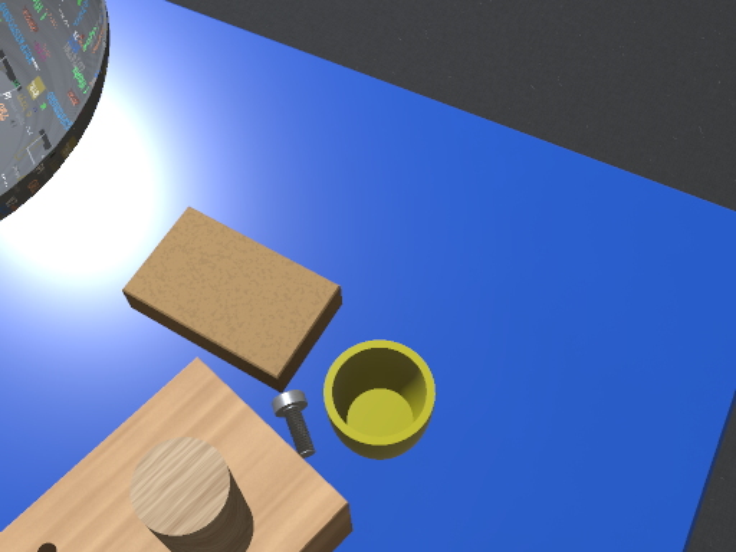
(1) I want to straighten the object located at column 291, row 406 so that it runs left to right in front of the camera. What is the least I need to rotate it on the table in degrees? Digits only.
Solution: 70
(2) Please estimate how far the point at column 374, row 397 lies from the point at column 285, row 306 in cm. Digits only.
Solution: 5.7
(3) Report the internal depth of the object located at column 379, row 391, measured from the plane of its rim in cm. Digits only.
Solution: 3.5
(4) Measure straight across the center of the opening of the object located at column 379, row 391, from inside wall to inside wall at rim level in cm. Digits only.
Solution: 3.9
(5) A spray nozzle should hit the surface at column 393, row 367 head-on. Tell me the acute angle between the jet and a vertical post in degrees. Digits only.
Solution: 84
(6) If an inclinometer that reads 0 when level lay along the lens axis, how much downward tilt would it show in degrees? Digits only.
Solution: 62
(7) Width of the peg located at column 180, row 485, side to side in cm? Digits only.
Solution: 3.2
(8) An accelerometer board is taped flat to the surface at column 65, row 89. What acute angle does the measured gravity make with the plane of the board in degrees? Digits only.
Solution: 56
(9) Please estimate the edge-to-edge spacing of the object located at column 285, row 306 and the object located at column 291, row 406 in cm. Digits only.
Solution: 0.5
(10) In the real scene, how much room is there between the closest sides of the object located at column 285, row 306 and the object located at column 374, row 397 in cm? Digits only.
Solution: 2.3
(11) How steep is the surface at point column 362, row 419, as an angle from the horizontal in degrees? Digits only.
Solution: 0
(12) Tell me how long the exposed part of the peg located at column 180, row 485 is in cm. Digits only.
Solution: 6.1
